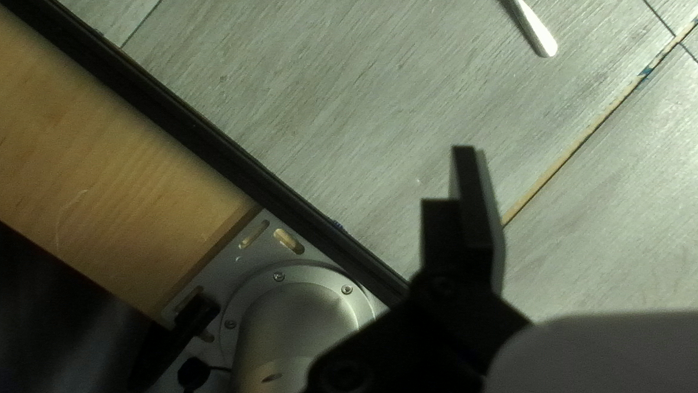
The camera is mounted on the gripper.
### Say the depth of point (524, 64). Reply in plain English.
Somewhere near 18.5 inches.

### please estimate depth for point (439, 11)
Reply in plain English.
I'd estimate 17.9 inches.

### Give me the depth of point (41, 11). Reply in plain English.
That's 16.9 inches.

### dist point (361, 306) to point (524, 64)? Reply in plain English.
9.0 inches

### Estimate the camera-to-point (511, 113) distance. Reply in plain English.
19.0 inches or so.

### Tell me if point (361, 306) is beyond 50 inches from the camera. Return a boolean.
False

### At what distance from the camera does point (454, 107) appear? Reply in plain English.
Somewhere near 18.8 inches.

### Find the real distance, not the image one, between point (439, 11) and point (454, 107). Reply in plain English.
It comes to 2.9 inches.

